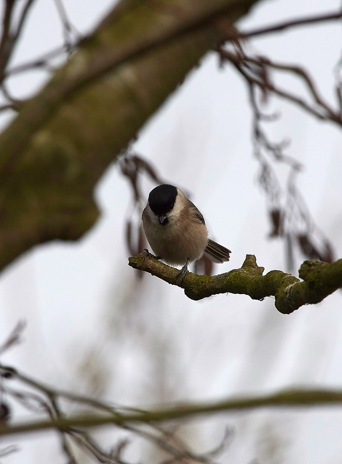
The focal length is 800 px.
Could a parallel gripper set to 0.03 meters close around the small bird at [178, 229]? Write 1 for yes and 0 for no. Answer: 0
i need the depth for the small bird at [178, 229]
Give it in metres. Answer: around 0.581 meters
